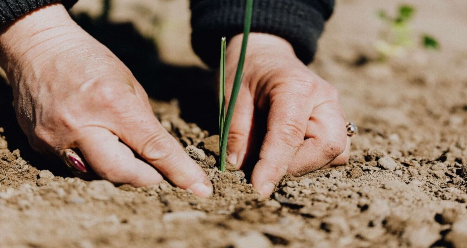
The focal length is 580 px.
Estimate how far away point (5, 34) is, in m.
0.384
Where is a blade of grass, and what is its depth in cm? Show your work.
Pixel: (222, 92)
Edges: (220, 150), (224, 37)
Apparent size = sqrt((224 - 220)**2 + (150 - 37)**2) = 113 px
Physical size ~ 6.9 cm
Depth = focal length * physical size / apparent size = 580 * 6.9 / 113 = 35.4 cm
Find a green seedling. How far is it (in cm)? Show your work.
Pixel: (400, 34)
Edges: (379, 37), (434, 37)
Apparent size = 434 - 379 = 55 px
Physical size ~ 6.3 cm
Depth = focal length * physical size / apparent size = 580 * 6.3 / 55 = 66.4 cm
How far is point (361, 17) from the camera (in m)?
0.837
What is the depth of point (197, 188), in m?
0.343
